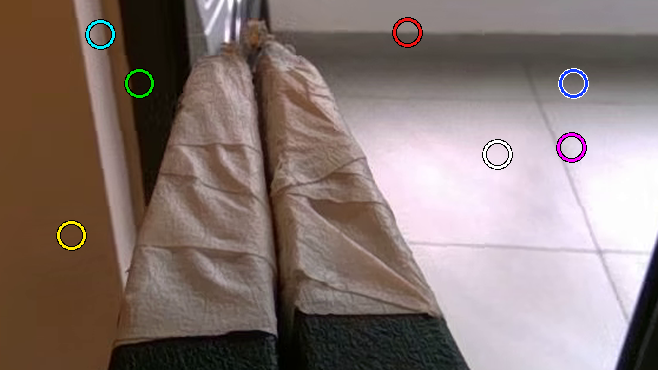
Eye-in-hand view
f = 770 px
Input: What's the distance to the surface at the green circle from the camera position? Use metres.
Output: 0.64
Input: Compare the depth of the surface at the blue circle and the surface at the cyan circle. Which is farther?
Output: surface at the blue circle
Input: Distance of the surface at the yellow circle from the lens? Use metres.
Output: 0.64
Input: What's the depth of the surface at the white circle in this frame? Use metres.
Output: 1.90
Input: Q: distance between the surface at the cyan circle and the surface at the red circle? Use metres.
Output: 1.80
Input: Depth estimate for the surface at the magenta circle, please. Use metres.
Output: 1.92
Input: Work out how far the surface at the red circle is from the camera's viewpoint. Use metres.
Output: 2.30
